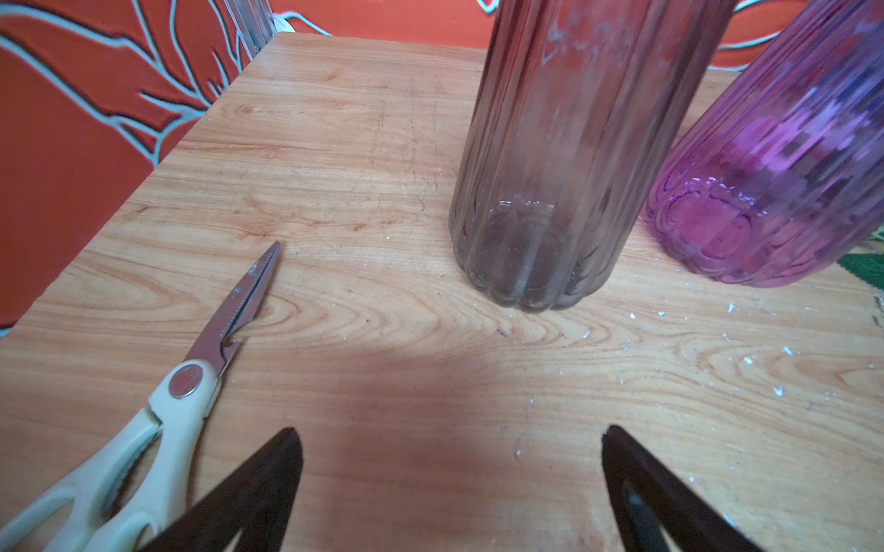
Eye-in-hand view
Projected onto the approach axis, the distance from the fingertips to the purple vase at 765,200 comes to 90 millimeters.
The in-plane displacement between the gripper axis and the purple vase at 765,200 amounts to 162 millimeters to the right and 45 millimeters up.
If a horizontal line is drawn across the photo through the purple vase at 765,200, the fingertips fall below it.
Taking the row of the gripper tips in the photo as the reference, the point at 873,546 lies below it.
